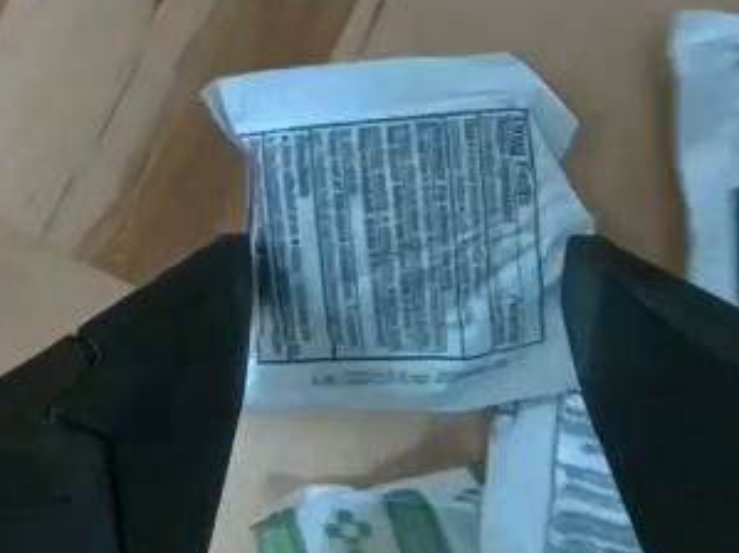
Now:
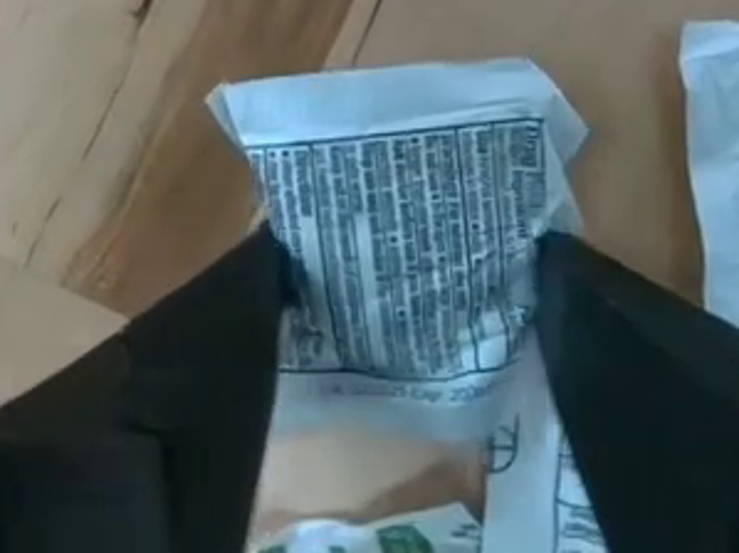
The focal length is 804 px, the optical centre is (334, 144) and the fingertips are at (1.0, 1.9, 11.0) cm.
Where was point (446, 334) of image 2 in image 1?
[433, 314]
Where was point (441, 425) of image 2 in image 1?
[434, 397]
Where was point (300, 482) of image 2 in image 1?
[303, 450]
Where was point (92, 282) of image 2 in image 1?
[107, 255]
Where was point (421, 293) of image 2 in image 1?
[410, 270]
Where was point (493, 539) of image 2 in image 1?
[493, 502]
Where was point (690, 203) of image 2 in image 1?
[679, 184]
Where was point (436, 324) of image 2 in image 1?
[424, 303]
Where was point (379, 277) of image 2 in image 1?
[371, 255]
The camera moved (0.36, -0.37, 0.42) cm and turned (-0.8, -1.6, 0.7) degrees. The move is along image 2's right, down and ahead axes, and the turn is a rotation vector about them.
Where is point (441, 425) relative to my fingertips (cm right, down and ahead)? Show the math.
Match in image 1: (434, 397)
Lens distortion: small
Corrected for the turn = (434, 397) rotated by (0.8, 1.6, -0.7) degrees = (459, 384)
Parallax in y = 384 - 425 = -41 px
Pixels from centre = 384 - 144 = 240 px
Depth = (focal length * move down - pixels from centre * move ahead) / parallax = (804 * (-0.37) - 240 * 0.42) / (-41) = (-297.48 - 100.8) / (-41) = -398.28 / (-41) = 9.7 cm
Right of the camera = (x - centre x) * depth / focal length = (441 - 334) * 9.7 / 804 = 1.3 cm
Down from the camera = (y - centre y) * depth / focal length = (425 - 144) * 9.7 / 804 = 3.4 cm
Offset = (right, down, depth) - fingertips = (1.3, 3.4, 9.7) - (1.0, 1.9, 11.0) = (0.3, 1.5, -1.3) cm
Between the fingers? maybe
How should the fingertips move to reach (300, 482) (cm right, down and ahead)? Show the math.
Match in image 1: (303, 450)
Lens distortion: small
Corrected for the turn = (303, 450) rotated by (0.8, 1.6, -0.7) degrees = (329, 437)
Parallax in y = 437 - 482 = -45 px
Pixels from centre = 437 - 144 = 293 px
Depth = (focal length * move down - pixels from centre * move ahead) / parallax = (804 * (-0.37) - 293 * 0.42) / (-45) = (-297.48 - 123.06) / (-45) = -420.54 / (-45) = 9.3 cm
Right of the camera = (x - centre x) * depth / focal length = (300 - 334) * 9.3 / 804 = -0.4 cm
Down from the camera = (y - centre y) * depth / focal length = (482 - 144) * 9.3 / 804 = 3.9 cm
Offset = (right, down, depth) - fingertips = (-0.4, 3.9, 9.3) - (1.0, 1.9, 11.0) = (-1.4, 2.0, -1.7) cm
Between the fingers? maybe
